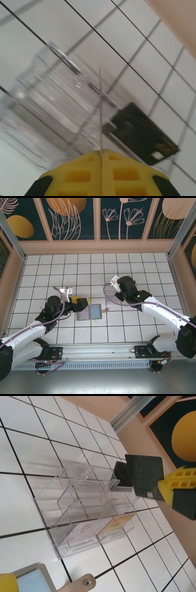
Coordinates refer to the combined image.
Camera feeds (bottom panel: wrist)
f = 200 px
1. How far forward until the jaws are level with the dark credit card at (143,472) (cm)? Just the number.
22.1
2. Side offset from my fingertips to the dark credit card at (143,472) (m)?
right: 0.044
